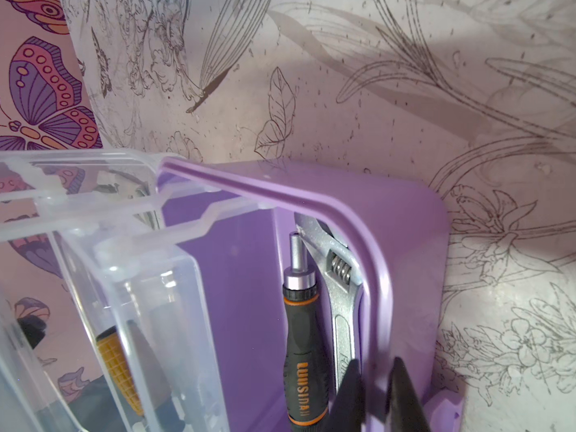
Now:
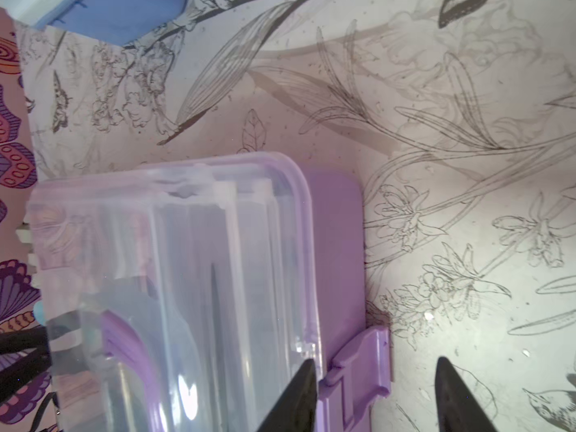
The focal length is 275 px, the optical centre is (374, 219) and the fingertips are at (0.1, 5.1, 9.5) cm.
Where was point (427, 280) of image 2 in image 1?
[518, 329]
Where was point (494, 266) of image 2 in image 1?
out of view
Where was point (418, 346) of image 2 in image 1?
[493, 402]
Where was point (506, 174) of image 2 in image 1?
out of view
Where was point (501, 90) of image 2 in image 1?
out of view
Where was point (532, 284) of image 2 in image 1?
out of view
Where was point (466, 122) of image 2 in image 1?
out of view
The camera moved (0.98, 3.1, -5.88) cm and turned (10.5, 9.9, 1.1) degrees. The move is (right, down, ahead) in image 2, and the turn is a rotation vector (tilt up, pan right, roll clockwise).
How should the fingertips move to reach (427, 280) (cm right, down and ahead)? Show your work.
Match in image 1: (518, 329)
Lens distortion: small
Without the rotation = (518, 329) rotated by (-10.5, -9.9, -1.1) degrees = (474, 379)
Parallax in y = 379 − 280 = 99 px
Pixels from centre = 379 − 219 = 160 px
Depth = (focal length × move down − pixels from centre × move ahead) / parallax = (275 × 3.1 − 160 × (-5.88)) / 99 = (852.5 − (-940.8)) / 99 = 1793.3 / 99 = 18.1 cm
Right of the camera ≈ 3.5 cm
Down from the camera ≈ 3.8 cm
From the fingertips = (right, down, depth) − fingertips = (3.5, 3.8, 18.1) − (0.1, 5.1, 9.5) = (3.4, -1.3, 8.6) cm
Between the fingers? no
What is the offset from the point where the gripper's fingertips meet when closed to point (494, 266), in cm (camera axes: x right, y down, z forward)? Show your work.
Match in image 1: out of view, so can't triangulate
Depth ≈ 16.6 cm
Right of the camera = (x − centre x) × depth / focal length = (494 − 374) × 16.6 / 275 = 7.2 cm
Down from the camera = (y − centre y) × depth / focal length = (266 − 219) × 16.6 / 275 = 2.8 cm
From the fingertips = (right, down, depth) − fingertips = (7.2, 2.8, 16.6) − (0.1, 5.1, 9.5) = (7.1, -2.3, 7.1) cm
Between the fingers? no
